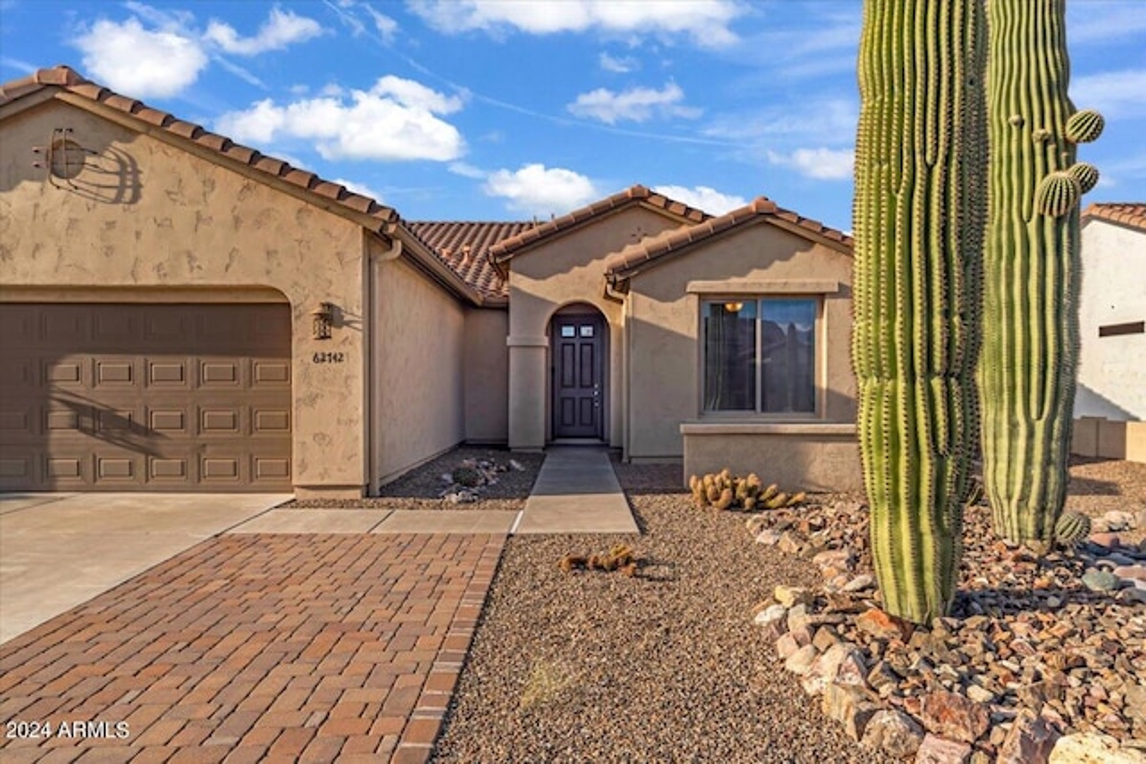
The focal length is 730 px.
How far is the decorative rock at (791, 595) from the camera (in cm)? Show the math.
Opposite edges: (773, 596), (813, 596)
Actual size ~ 27.3 cm
Size in pixels = 813 - 773 = 40 px
Distance from the camera = focal length * actual size / size in pixels = 730 * 27.3 / 40 = 498.2 cm
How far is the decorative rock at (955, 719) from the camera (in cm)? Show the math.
Opposite edges: (920, 708), (990, 725)
Actual size ~ 32.7 cm
Size in pixels = sqrt((990 - 920)**2 + (725 - 708)**2) = 72 px
Distance from the camera = focal length * actual size / size in pixels = 730 * 32.7 / 72 = 331.5 cm
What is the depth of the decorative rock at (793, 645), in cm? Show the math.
Opposite edges: (778, 658), (810, 639)
Actual size ~ 22.0 cm
Size in pixels = sqrt((810 - 778)**2 + (658 - 639)**2) = 37 px
Distance from the camera = focal length * actual size / size in pixels = 730 * 22.0 / 37 = 434.1 cm
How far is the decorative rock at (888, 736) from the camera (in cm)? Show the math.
Opposite edges: (866, 723), (921, 743)
Actual size ~ 26.0 cm
Size in pixels = sqrt((921 - 866)**2 + (743 - 723)**2) = 59 px
Distance from the camera = focal length * actual size / size in pixels = 730 * 26.0 / 59 = 321.7 cm
